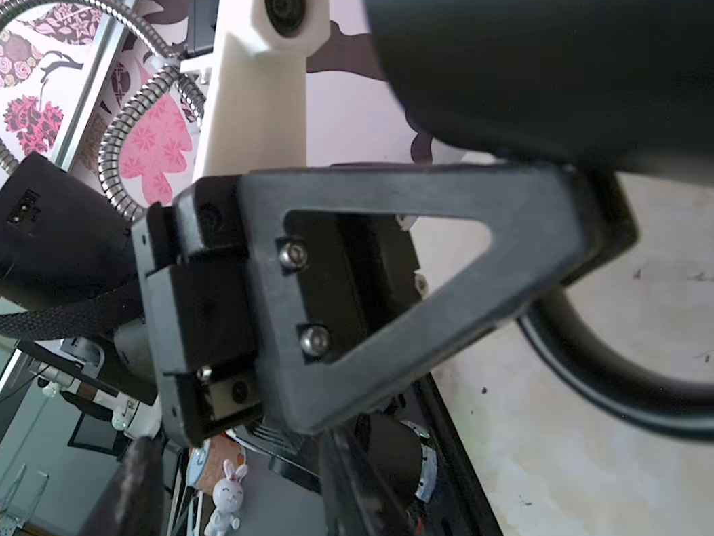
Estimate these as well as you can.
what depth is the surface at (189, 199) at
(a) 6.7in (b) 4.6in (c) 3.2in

(b) 4.6in

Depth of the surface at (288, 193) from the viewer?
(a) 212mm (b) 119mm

(b) 119mm

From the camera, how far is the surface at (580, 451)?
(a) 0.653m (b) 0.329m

(b) 0.329m

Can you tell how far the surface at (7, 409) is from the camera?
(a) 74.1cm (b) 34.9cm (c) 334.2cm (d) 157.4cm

(a) 74.1cm

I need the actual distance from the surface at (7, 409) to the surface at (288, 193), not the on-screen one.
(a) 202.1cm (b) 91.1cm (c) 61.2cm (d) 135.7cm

(b) 91.1cm

